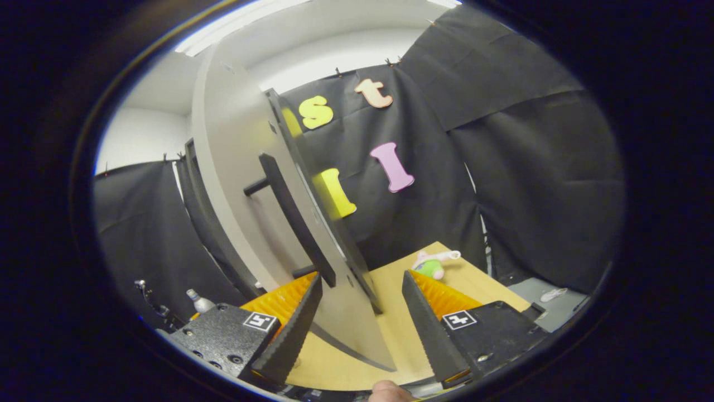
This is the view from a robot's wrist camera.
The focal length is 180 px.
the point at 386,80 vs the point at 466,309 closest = point at 466,309
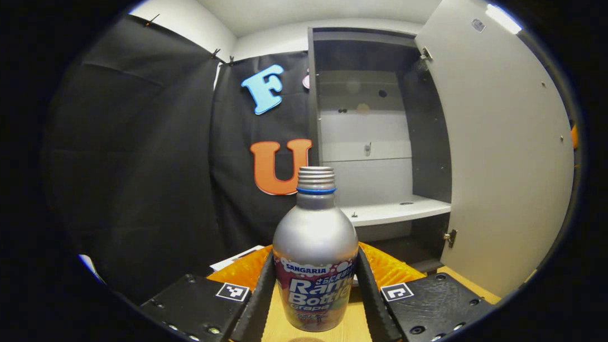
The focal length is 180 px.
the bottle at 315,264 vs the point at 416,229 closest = bottle at 315,264
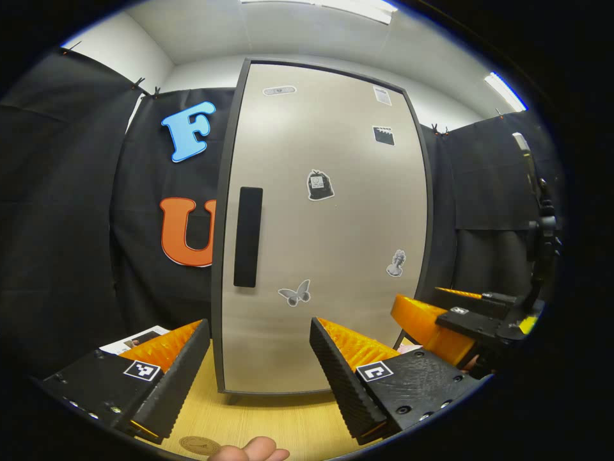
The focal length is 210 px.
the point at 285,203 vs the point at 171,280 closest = point at 285,203
